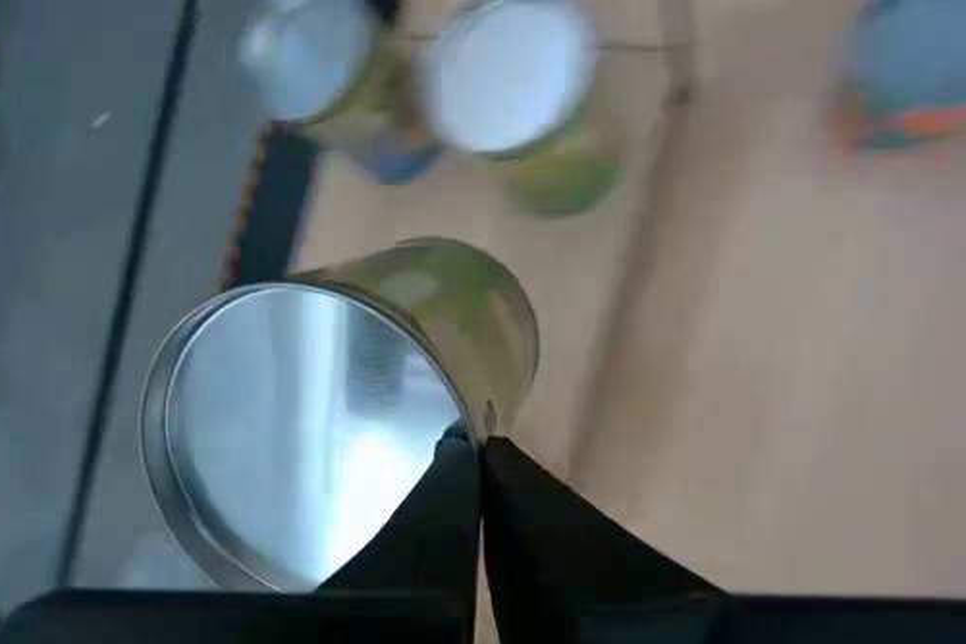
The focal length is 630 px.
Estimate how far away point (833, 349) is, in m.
0.30
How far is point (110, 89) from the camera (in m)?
1.82
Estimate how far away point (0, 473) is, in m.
1.88
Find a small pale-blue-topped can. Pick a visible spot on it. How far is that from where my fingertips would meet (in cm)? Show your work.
Where the fingertips would meet: pixel (474, 463), depth ≈ 11.0 cm
Small pale-blue-topped can: pixel (326, 66), depth ≈ 27.4 cm
Ahead = object depth − fingertip depth = 27.4 − 11.0 = 16.4 cm
Right of the fingertips ≈ -5.0 cm
Down from the fingertips ≈ -14.6 cm
Distance = √(ahead² + right² + down²) = √(16.4² + (-5.0)² + (-14.6)²) = 22.5 cm
